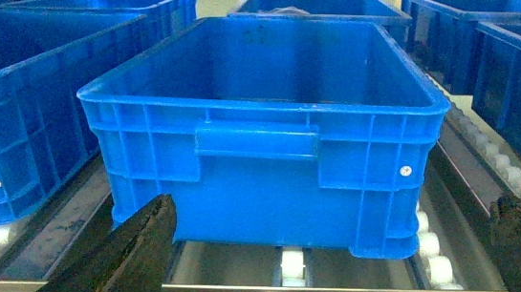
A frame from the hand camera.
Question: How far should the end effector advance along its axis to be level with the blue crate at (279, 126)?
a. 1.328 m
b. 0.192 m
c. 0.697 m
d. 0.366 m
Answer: b. 0.192 m

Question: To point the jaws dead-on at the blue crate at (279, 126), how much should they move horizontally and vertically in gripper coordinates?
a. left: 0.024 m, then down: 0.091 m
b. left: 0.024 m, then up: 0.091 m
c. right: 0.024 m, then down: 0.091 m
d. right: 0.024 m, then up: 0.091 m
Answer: a. left: 0.024 m, then down: 0.091 m

